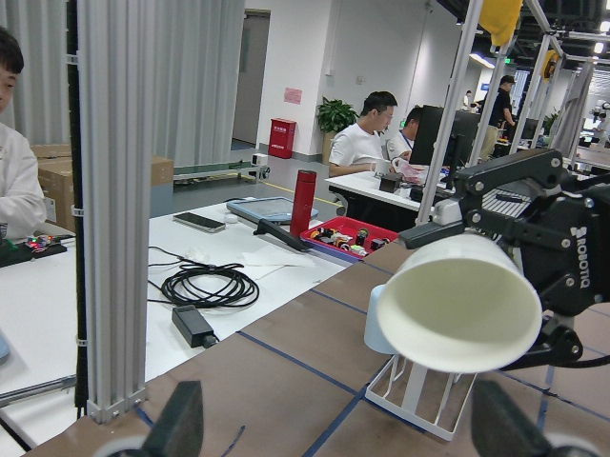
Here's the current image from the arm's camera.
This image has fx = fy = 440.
Operator: Sideways adjustment for the white cup located at (458, 309)?
[1] 8 cm to the left
[2] 8 cm to the right
Robot: 2
Operator: How much further along its pointing direction must the tool tip go to reach the level of the white cup located at (458, 309)?
[1] 11 cm
[2] 23 cm
[3] 33 cm
[4] 16 cm
Robot: 1
